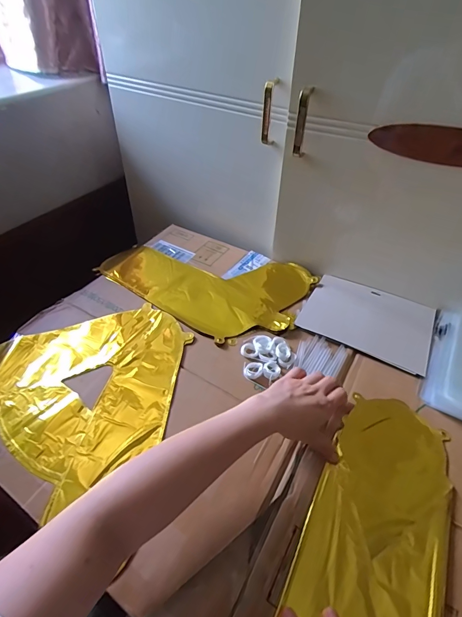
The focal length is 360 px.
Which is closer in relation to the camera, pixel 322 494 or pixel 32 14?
pixel 322 494

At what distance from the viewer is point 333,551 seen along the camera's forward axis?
396 mm

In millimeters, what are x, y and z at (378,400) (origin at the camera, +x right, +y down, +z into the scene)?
(208, 128, 523)

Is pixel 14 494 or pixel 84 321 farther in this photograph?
pixel 84 321

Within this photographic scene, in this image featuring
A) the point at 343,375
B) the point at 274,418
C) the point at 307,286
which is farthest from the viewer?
the point at 307,286

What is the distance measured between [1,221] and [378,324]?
939 millimetres

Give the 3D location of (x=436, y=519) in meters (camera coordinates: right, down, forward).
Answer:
(0.224, 0.229, 0.414)

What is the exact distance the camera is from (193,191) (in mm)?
1004

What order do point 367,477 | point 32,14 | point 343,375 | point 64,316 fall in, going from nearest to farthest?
point 367,477
point 343,375
point 64,316
point 32,14

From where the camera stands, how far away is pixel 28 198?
3.083 ft

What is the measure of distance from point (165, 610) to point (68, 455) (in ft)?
0.661

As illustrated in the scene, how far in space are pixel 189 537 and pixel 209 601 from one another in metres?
0.057

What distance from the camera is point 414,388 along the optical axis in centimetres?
53.8

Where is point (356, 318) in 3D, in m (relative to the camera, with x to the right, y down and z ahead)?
(0.217, 0.015, 0.633)

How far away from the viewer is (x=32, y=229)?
927mm

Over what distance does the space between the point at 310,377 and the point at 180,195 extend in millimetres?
718

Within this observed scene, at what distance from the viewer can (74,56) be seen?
0.989 metres

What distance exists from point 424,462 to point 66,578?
404 mm

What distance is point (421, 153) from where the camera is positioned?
1.706 feet

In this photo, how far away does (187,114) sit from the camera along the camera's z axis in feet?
2.890

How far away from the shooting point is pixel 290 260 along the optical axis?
744 mm

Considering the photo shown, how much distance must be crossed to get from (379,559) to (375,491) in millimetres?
68

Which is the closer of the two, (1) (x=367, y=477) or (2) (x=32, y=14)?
(1) (x=367, y=477)
